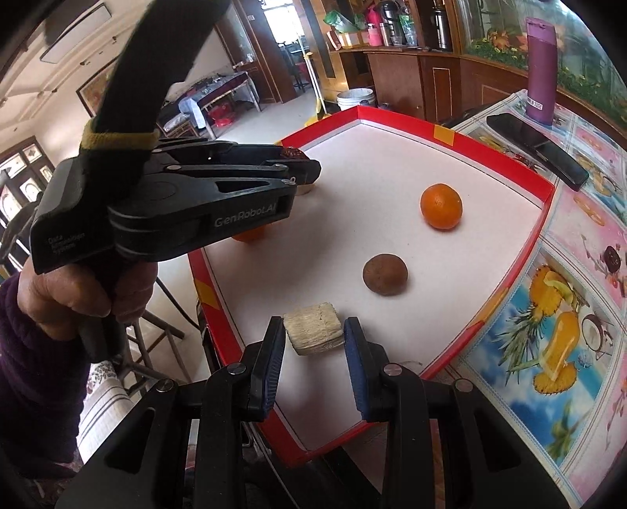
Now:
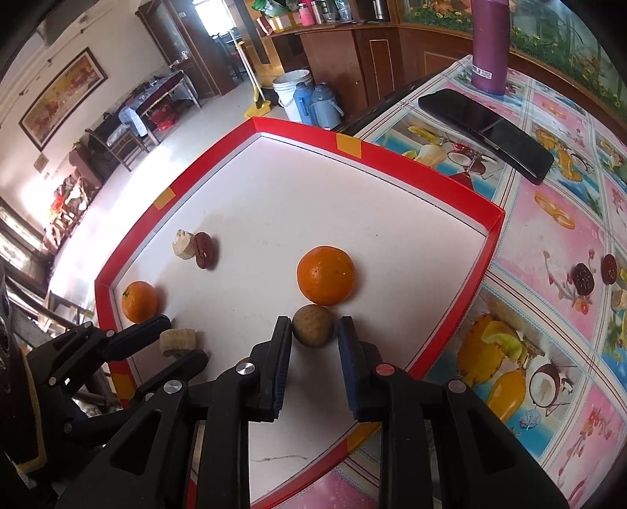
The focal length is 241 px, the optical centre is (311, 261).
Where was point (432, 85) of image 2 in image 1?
[496, 109]
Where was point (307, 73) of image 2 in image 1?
[370, 92]
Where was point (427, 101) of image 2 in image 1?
[493, 120]
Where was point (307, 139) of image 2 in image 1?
[406, 127]
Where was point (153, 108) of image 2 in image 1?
[213, 104]
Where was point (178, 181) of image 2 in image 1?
[286, 140]
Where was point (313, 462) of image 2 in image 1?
[427, 367]
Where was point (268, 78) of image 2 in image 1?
[332, 92]
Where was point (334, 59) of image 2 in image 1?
[398, 82]
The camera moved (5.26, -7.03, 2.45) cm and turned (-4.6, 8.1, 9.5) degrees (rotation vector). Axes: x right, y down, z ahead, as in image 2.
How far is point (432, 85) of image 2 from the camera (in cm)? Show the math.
Match in image 1: (496, 109)
Lens distortion: too large to triangulate
Estimated depth: about 23.9 cm
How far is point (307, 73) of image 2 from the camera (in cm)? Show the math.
Match in image 1: (370, 92)
Lens distortion: too large to triangulate
Estimated depth: about 137.8 cm
